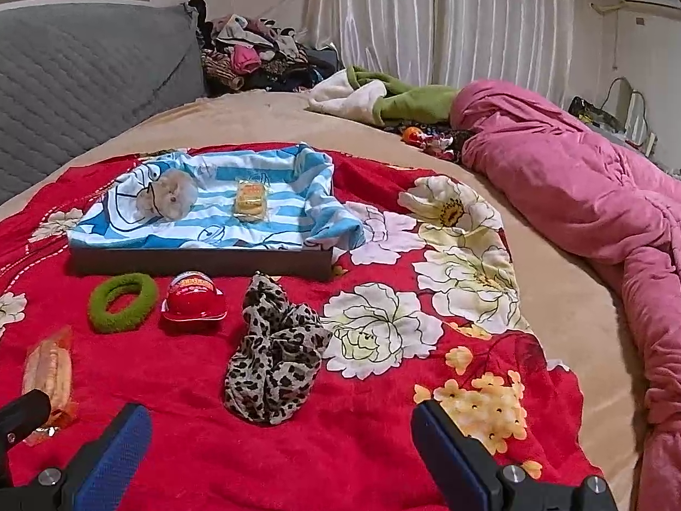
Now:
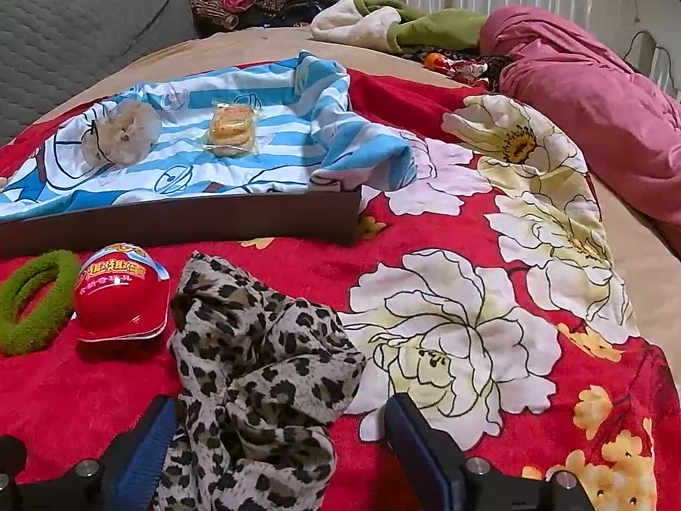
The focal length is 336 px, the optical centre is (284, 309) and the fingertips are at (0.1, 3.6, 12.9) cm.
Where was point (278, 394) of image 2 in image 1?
[296, 337]
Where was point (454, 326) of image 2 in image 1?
[380, 322]
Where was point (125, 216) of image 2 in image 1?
[188, 256]
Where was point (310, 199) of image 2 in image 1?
[303, 254]
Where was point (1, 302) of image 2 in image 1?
[96, 300]
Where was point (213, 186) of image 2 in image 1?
[240, 242]
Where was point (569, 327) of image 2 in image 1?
[458, 324]
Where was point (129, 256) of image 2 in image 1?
[203, 278]
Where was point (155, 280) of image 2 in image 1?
[215, 293]
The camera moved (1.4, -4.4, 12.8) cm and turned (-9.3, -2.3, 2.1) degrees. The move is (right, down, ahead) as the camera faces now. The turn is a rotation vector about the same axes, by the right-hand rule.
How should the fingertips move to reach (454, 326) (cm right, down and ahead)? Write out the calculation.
Same point in image 1: (380, 322)
Lens distortion: large, but it mostly cancels out here
Without the rotation = (380, 322) rotated by (9.3, 2.3, -2.1) degrees = (395, 263)
Disparity in y = 263 - 326 = -63 px
Pixels from centre = 263 - 309 = -46 px
Depth = (focal length * move down - pixels from centre * move ahead) / disparity = (336 * (-4.4) - (-46) * 12.8) / (-63) = (-1478.4 - (-588.8)) / (-63) = -889.6 / (-63) = 14.1 cm
Right of the camera ~ 7.9 cm
Down from the camera ~ 0.8 cm
Offset = (right, down, depth) - fingertips = (7.9, 0.8, 14.1) - (0.1, 3.6, 12.9) = (7.8, -2.8, 1.2) cm
Would the fingertips close on that exact spot? no
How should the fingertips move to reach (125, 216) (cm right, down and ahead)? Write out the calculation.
Same point in image 1: (188, 256)
Lens distortion: too large to triangulate
Estimated depth ~ 18.8 cm
Right of the camera ~ -10.0 cm
Down from the camera ~ -5.8 cm
Offset = (right, down, depth) - fingertips = (-10.0, -5.8, 18.8) - (0.1, 3.6, 12.9) = (-10.1, -9.4, 5.9) cm
Would the fingertips close on that exact spot? no
